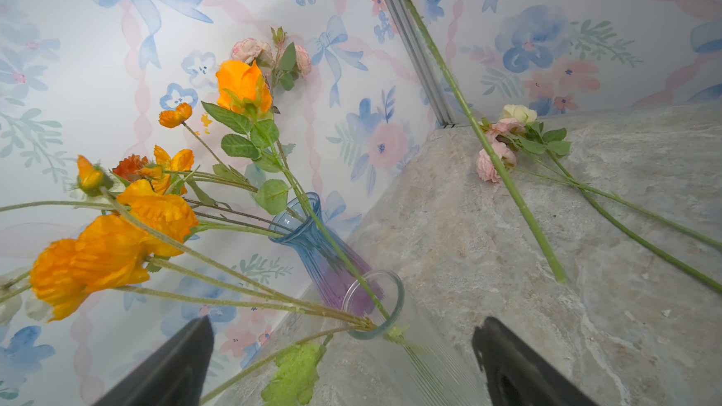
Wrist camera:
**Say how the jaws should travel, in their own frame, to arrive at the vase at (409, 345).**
right: 7.0 cm; down: 18.8 cm; forward: 11.9 cm

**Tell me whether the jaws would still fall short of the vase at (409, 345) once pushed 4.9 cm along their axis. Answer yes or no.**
yes

